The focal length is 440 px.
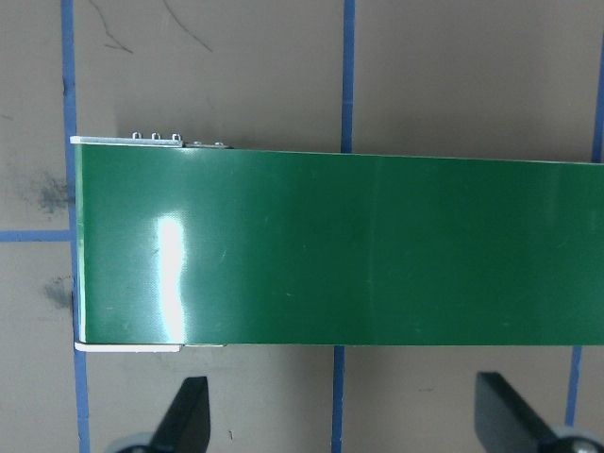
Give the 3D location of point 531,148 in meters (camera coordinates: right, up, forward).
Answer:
(0.211, 0.071, 0.409)

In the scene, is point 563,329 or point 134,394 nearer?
point 563,329

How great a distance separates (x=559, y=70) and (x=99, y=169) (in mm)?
407

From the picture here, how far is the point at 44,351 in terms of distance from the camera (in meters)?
0.399

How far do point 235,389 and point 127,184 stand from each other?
0.716 feet

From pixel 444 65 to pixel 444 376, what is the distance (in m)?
0.295

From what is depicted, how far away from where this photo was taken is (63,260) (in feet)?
1.282

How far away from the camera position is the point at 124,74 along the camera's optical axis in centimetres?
37.7

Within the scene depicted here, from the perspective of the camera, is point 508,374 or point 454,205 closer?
point 454,205

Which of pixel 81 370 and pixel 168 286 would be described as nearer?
pixel 168 286

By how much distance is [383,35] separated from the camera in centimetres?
38.8

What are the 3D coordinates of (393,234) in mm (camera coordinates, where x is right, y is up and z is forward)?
(67, -8, 342)

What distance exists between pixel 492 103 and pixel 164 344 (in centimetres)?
35.3

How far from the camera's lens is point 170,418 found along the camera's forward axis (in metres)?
0.118

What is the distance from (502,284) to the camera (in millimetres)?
353

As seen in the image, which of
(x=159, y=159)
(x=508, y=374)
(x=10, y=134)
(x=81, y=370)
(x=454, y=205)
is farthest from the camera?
(x=508, y=374)

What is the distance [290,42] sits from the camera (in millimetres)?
383

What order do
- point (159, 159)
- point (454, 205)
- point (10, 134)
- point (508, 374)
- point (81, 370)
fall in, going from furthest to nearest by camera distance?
point (508, 374), point (81, 370), point (10, 134), point (454, 205), point (159, 159)

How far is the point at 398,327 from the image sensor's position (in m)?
0.349

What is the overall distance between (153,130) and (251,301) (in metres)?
0.175

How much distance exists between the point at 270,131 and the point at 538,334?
0.936ft

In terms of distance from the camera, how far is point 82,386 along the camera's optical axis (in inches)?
15.94

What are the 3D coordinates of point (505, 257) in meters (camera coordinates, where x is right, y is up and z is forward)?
(0.160, -0.027, 0.352)
